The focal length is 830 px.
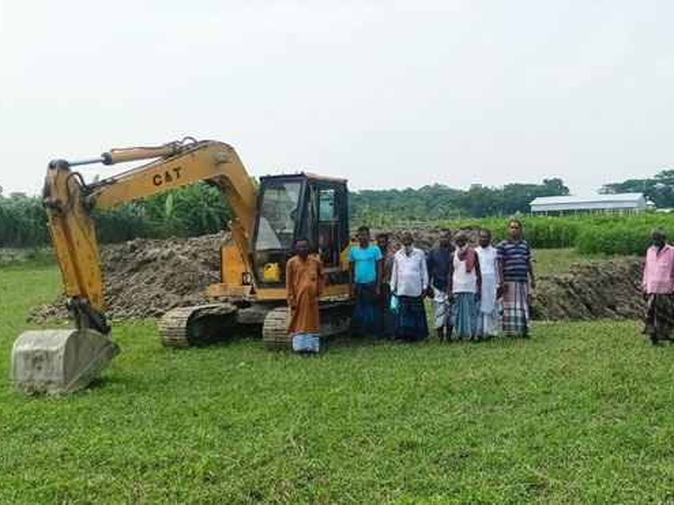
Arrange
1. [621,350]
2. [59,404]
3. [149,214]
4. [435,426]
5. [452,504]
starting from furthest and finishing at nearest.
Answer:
[149,214] > [621,350] > [59,404] > [435,426] > [452,504]

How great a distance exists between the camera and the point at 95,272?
930cm

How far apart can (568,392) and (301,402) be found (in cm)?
253

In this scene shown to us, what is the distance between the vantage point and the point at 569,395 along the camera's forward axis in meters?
7.72

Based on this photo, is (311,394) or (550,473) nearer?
(550,473)

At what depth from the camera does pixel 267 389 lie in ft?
28.5

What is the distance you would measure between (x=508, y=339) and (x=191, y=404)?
560cm

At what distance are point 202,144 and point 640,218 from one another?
29.5m

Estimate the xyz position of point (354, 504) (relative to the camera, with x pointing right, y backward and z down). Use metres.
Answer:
(0.11, -5.26, 1.59)

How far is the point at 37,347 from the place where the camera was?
29.1 ft

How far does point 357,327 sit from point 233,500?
721 centimetres

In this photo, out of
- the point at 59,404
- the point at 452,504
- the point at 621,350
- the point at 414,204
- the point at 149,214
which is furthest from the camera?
the point at 414,204

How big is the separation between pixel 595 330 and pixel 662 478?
765 centimetres

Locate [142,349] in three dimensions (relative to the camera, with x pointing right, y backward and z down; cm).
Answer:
(-280, -1209, 139)

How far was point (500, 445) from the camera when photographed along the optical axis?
6.25 metres

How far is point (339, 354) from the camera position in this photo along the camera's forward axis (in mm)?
10997

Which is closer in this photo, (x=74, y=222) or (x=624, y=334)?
(x=74, y=222)

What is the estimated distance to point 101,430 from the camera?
23.7 feet

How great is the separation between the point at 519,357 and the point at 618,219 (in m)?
29.2

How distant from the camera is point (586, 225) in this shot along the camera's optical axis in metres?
34.0

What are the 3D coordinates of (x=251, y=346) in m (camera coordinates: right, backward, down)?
(-1.23, -12.01, 1.35)

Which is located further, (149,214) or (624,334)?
(149,214)

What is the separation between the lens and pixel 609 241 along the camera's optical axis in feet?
94.8
